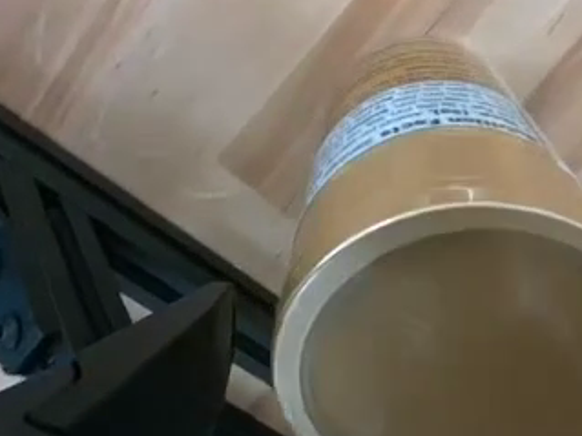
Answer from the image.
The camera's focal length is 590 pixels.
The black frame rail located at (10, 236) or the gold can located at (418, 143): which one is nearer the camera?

The gold can

